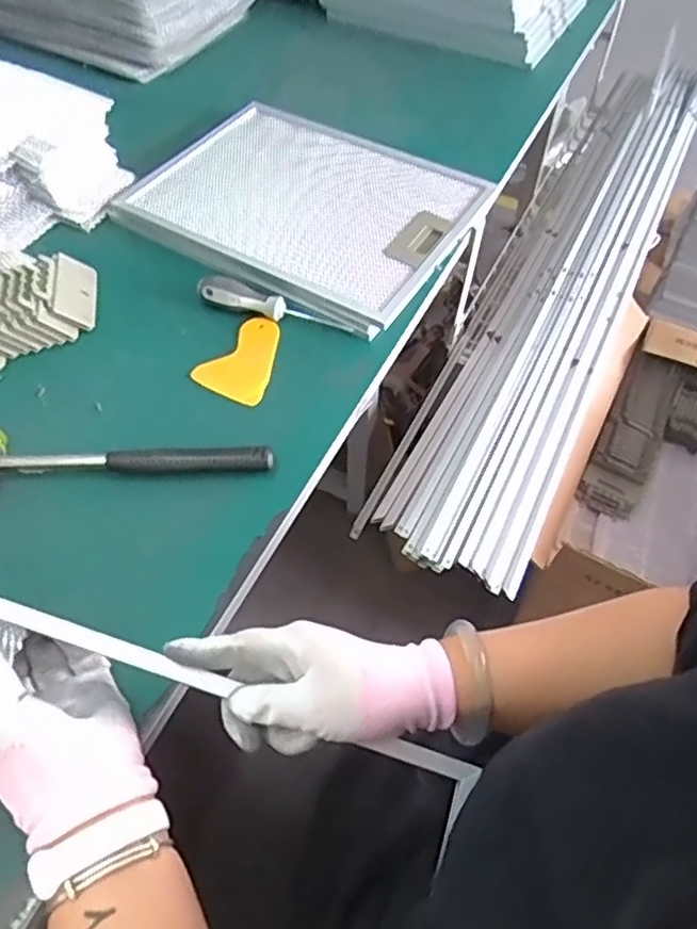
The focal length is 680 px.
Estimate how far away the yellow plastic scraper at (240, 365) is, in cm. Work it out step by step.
Edge pixels: (258, 316), (221, 397)
True span across the view ≈ 8.3 cm
Span in the image = sqrt((258 - 221)^2 + (397 - 316)^2) = 89 px
Depth = focal length * true span / span in the image = 680 * 8.3 / 89 = 63.4 cm
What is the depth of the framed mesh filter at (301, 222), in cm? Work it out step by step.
Edge pixels: (110, 214), (491, 188)
True span across the view ≈ 42.1 cm
Span in the image = sqrt((491 - 110)^2 + (214 - 188)^2) = 382 px
Depth = focal length * true span / span in the image = 680 * 42.1 / 382 = 74.9 cm
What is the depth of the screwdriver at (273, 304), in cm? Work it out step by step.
Edge pixels: (197, 288), (348, 327)
True span across the view ≈ 15.0 cm
Span in the image = sqrt((348 - 197)^2 + (327 - 288)^2) = 156 px
Depth = focal length * true span / span in the image = 680 * 15.0 / 156 = 65.4 cm
